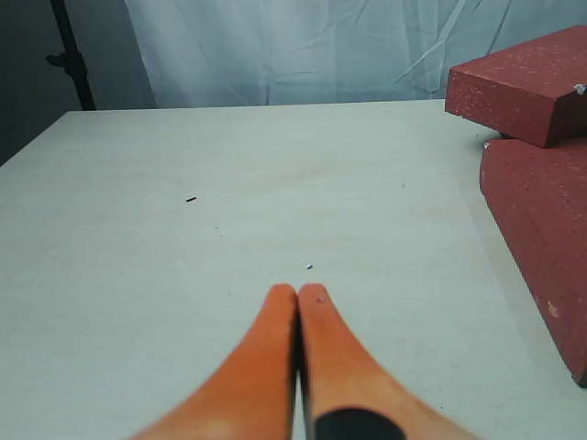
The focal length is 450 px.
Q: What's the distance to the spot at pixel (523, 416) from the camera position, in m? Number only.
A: 0.269
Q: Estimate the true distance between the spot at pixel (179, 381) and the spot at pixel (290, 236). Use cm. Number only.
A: 16.3
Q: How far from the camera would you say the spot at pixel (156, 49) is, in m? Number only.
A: 0.713
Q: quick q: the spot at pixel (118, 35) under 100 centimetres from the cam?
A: yep
